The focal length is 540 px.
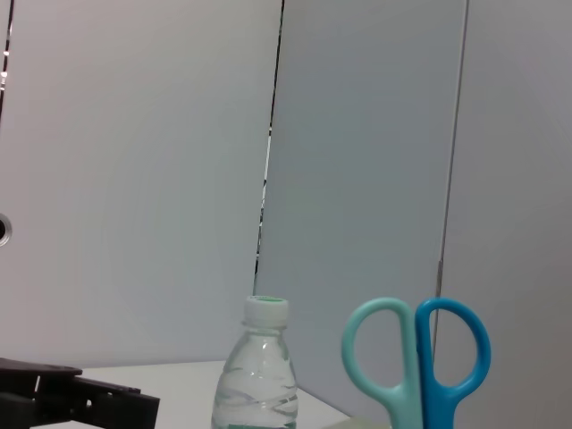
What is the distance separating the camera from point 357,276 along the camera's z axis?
0.70m

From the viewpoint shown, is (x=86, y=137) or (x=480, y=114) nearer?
(x=480, y=114)

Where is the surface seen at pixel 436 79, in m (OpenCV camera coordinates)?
(0.165, -0.155, 0.621)

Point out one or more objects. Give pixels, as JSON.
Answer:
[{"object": "scissors", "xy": [420, 361]}]

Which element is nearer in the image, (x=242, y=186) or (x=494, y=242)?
(x=494, y=242)

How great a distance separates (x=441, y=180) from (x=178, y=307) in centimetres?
46.8

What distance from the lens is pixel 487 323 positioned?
1.759 ft

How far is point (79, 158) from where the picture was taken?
772 mm

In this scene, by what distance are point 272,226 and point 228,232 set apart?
7.3cm

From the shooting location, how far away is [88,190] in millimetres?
780

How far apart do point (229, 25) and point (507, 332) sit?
2.058ft

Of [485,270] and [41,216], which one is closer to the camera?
[485,270]

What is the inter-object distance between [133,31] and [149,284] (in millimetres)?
378

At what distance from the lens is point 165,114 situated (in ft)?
2.72

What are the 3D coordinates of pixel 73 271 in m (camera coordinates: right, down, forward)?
(-0.311, 0.079, 0.777)

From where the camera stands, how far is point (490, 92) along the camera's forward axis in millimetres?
559

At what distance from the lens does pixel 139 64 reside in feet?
2.65

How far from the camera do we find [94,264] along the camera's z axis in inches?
31.16
